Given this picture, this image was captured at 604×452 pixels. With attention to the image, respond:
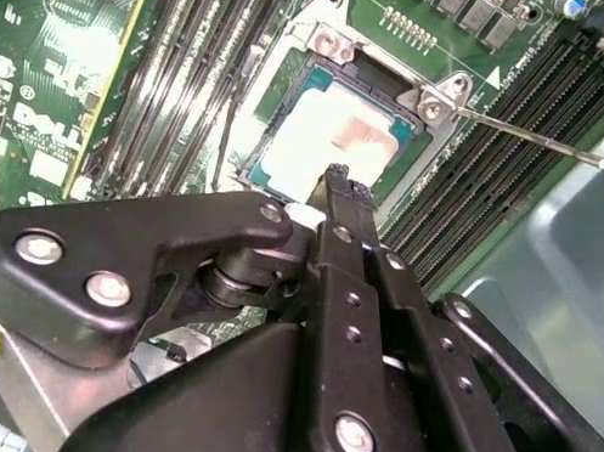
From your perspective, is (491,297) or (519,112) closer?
(519,112)

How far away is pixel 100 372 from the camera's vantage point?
0.224 ft

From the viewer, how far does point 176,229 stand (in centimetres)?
9.1

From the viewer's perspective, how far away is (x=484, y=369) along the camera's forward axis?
0.351ft

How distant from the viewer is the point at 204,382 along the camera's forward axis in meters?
0.066

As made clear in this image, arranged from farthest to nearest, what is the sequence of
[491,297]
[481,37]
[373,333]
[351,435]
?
[491,297]
[481,37]
[373,333]
[351,435]

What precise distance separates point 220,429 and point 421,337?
1.83 inches

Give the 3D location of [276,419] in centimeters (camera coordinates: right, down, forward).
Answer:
(-0.4, 2.7, 6.7)

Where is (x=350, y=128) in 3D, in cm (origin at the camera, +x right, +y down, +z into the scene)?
(1.8, -3.7, 18.2)

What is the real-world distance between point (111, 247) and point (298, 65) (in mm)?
121

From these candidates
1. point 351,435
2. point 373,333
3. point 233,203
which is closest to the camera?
point 351,435

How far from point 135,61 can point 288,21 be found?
5.4 centimetres

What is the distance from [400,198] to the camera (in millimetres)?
205

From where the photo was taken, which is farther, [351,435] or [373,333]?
[373,333]

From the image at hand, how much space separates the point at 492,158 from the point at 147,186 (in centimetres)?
14.1

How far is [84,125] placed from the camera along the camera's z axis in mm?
188

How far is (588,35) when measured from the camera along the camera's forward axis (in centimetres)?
15.8

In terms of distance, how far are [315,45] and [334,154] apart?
0.041m

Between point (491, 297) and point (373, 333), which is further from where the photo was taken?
point (491, 297)

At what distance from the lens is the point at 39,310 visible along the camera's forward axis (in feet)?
0.208

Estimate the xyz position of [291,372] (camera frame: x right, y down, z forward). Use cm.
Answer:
(-0.2, 2.3, 7.6)

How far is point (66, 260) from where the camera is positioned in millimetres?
69

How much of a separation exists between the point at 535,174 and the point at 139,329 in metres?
0.178
